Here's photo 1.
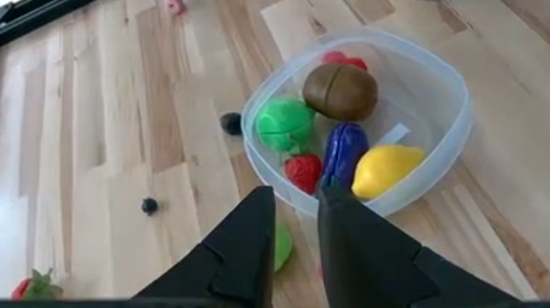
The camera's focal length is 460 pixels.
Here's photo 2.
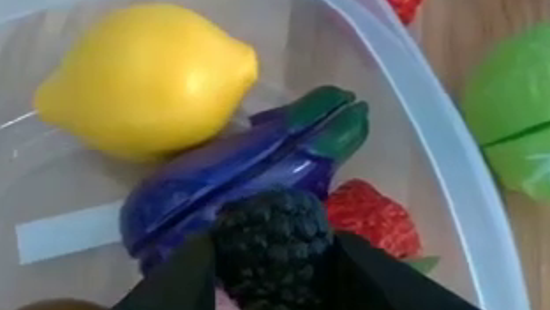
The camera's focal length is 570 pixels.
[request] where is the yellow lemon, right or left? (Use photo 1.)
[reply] Right.
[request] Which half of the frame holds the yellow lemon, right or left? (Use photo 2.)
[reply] Left.
